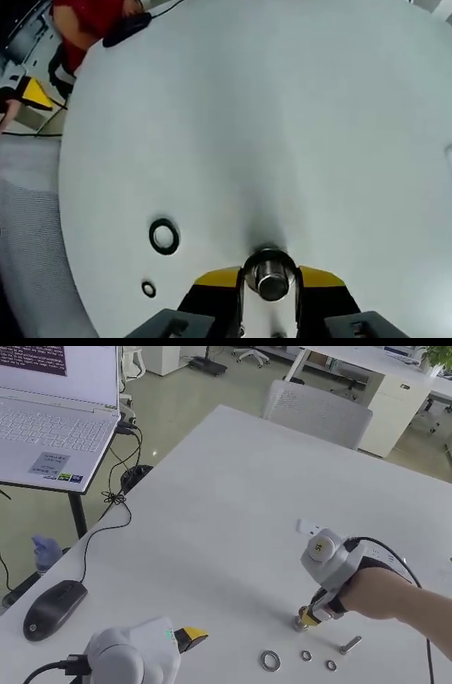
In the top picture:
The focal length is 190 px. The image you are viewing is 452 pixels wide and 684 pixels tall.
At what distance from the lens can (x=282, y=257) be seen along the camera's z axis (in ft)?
0.378

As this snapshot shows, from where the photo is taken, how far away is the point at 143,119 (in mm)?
210

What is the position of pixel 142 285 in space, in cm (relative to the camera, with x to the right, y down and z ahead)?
(-9.6, 12.0, 16.9)

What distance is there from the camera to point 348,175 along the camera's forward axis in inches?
6.08

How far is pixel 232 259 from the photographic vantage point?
158mm

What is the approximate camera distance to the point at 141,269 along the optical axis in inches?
6.78

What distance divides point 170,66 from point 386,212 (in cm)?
30.3

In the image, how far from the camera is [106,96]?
24.0 cm

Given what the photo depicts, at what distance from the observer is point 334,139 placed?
0.165 metres

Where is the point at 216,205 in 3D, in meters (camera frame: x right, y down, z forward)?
(-0.009, 0.032, 0.172)

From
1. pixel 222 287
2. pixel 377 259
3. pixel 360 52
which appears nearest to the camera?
pixel 222 287

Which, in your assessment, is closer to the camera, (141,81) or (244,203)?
(244,203)

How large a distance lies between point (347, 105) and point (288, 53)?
0.095 metres

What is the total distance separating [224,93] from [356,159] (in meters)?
0.150

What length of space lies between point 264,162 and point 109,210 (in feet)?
0.597

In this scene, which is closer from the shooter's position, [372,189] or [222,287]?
[222,287]

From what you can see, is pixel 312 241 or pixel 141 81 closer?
pixel 312 241

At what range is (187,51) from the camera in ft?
0.741

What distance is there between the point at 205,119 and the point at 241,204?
0.092m

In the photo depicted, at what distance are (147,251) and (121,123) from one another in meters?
0.153

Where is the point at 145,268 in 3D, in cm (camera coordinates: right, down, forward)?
(-8.9, 9.9, 17.2)

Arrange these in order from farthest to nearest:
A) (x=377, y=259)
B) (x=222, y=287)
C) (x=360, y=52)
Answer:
(x=360, y=52) > (x=377, y=259) > (x=222, y=287)

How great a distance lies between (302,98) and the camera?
0.180 metres
